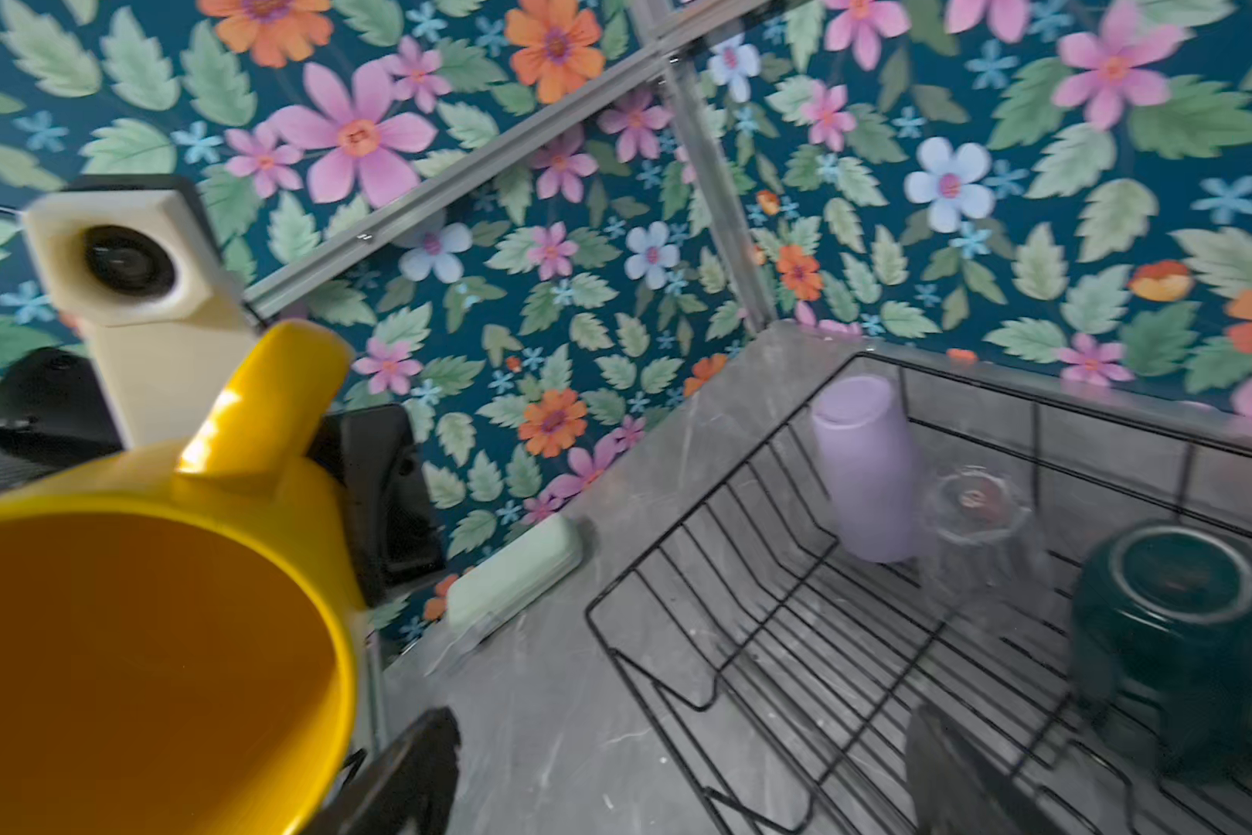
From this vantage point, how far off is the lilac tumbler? 37.5 cm
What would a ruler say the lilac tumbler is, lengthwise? 14.5 cm
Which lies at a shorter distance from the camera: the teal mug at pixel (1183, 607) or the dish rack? The teal mug
